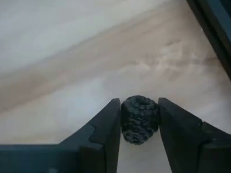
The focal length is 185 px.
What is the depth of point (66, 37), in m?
0.13
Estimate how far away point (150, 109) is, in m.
0.10
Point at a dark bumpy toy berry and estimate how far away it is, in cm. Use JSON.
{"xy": [139, 119], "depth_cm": 9.8}
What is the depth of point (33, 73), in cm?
12.4
